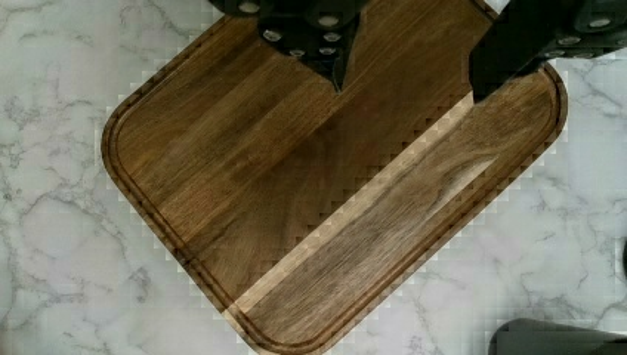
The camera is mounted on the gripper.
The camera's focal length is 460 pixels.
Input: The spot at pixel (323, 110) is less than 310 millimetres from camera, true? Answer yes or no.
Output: no
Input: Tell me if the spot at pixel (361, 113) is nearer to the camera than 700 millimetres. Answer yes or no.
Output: yes
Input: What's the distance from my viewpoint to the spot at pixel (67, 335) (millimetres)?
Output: 442 millimetres
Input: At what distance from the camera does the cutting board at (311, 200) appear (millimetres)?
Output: 438 millimetres
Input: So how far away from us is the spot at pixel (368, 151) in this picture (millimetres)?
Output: 442 millimetres
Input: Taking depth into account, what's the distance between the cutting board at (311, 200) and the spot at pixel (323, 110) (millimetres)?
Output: 90 millimetres
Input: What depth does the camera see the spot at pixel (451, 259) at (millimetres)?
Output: 436 millimetres
